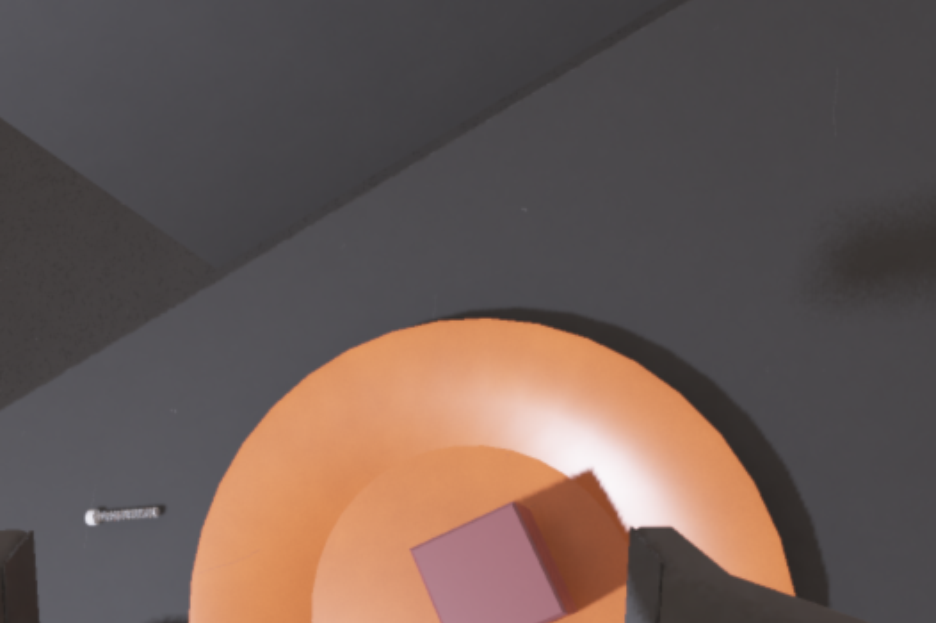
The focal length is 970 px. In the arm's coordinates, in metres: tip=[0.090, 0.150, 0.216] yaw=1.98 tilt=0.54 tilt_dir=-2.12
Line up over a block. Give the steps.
Block: pixel (492, 581)
Going straight down, the gripper lands at: (495, 584)
Offset right in the picture ~ -0.001 m
Offset up in the picture ~ 0.001 m
Picture right, in the arm's axes = (cos(yaw), sin(yaw)) = (cos(1.98), sin(1.98)) = (-0.398, 0.917)
Picture up, in the arm's axes = (-sin(yaw), cos(yaw)) = (-0.917, -0.398)
Move = offset right * picture right + offset up * picture up = -0.001 * (-0.398, 0.917) + 0.001 * (-0.917, -0.398) = (-0.001, -0.001) m
New position = tip + move = (0.090, 0.150) + (-0.001, -0.001) = (0.089, 0.149) m
Distance to move = sqrt((-0.001)**2 + (-0.001)**2) = 0.001 m
Already lined up (within 0.02 m)? 0.001 < 0.02, so yes
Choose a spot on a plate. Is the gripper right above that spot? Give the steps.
Plate: pixel (427, 465)
Going straight down, the gripper lands at: (495, 584)
Offset right in the picture ~ -0.029 m
Offset up in the picture ~ 0.043 m
Picture right, in the arm's axes = (cos(yaw), sin(yaw)) = (cos(1.98), sin(1.98)) = (-0.398, 0.917)
Picture up, in the arm's axes = (-sin(yaw), cos(yaw)) = (-0.917, -0.398)
Move = offset right * picture right + offset up * picture up = -0.029 * (-0.398, 0.917) + 0.043 * (-0.917, -0.398) = (-0.028, -0.044) m
New position = tip + move = (0.090, 0.150) + (-0.028, -0.044) = (0.062, 0.106) m
Distance to move = sqrt((-0.028)**2 + (-0.044)**2) = 0.052 m
Lined up (within 0.02 m)? 0.052 >= 0.02, so no
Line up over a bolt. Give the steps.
Bolt: pixel (120, 515)
Going straight down, the gripper lands at: (495, 584)
Offset right in the picture ~ -0.156 m
Offset up in the picture ~ 0.030 m
Picture right, in the arm's axes = (cos(yaw), sin(yaw)) = (cos(1.98), sin(1.98)) = (-0.398, 0.917)
Picture up, in the arm's axes = (-sin(yaw), cos(yaw)) = (-0.917, -0.398)
Move = offset right * picture right + offset up * picture up = -0.156 * (-0.398, 0.917) + 0.030 * (-0.917, -0.398) = (0.035, -0.155) m
New position = tip + move = (0.090, 0.150) + (0.035, -0.155) = (0.125, -0.005) m
Distance to move = sqrt(0.035**2 + (-0.155)**2) = 0.159 m
Already lined up (within 0.02 m)? 0.159 >= 0.02, so no
